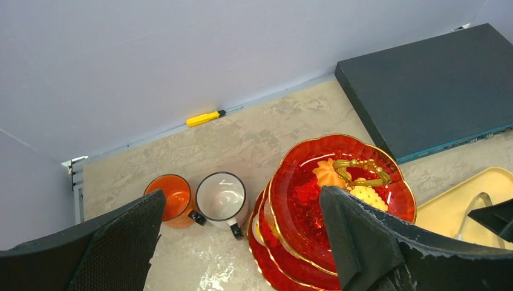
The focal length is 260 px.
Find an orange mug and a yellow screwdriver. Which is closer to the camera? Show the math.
Orange mug: pixel (180, 214), depth ≈ 44.6 cm
Yellow screwdriver: pixel (205, 117), depth ≈ 64.5 cm
Comparison: 44.6 < 64.5
Closer to the camera: orange mug
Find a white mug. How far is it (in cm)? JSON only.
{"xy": [221, 197], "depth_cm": 51.2}
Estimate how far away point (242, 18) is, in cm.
48.7
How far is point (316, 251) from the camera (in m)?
0.265
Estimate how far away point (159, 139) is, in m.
0.624
